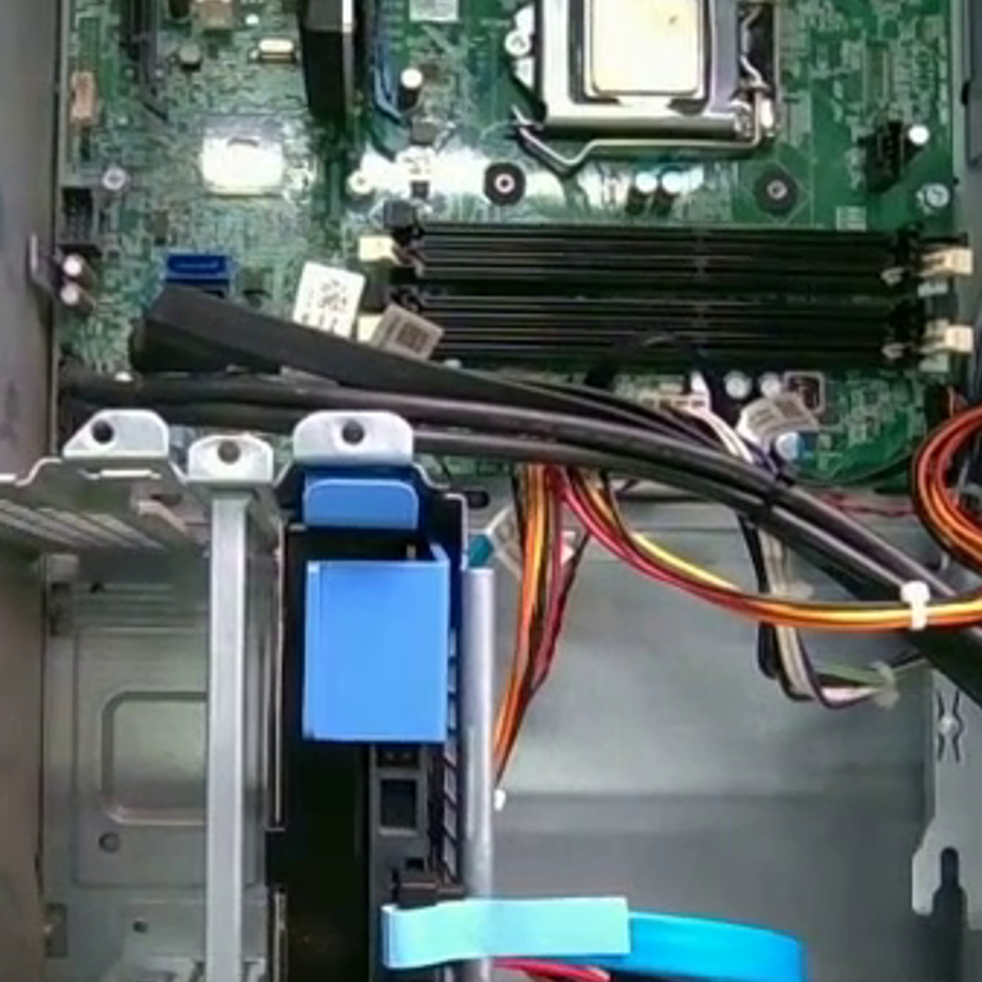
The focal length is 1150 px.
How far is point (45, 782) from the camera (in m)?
0.312
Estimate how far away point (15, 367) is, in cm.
26.6
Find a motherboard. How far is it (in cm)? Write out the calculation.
Pixel: (617, 138)
Edge pixels: (59, 181), (954, 181)
Size in pixels = 954 − 59 = 895 px
Physical size ≈ 24.5 cm
Depth = focal length × physical size ÷ size in pixels = 1150 × 24.5 ÷ 895 = 31.5 cm
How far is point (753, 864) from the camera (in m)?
0.320
